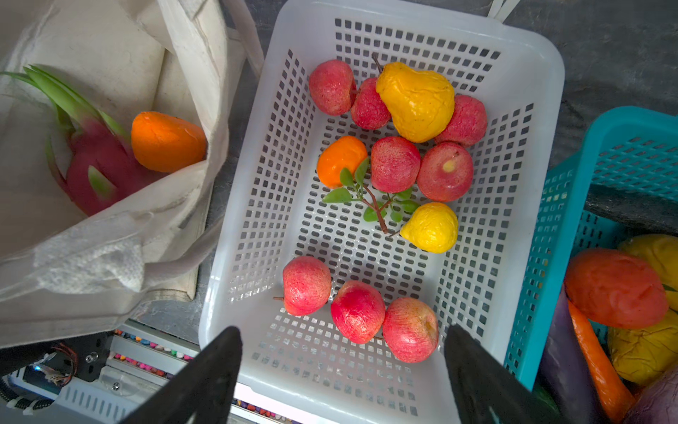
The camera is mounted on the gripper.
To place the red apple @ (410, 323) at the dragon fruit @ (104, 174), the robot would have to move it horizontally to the left in the image.
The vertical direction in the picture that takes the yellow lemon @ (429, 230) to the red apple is down.
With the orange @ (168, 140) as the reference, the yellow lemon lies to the right in the picture.
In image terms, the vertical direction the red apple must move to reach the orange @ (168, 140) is up.
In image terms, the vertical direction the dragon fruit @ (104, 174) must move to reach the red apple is down.
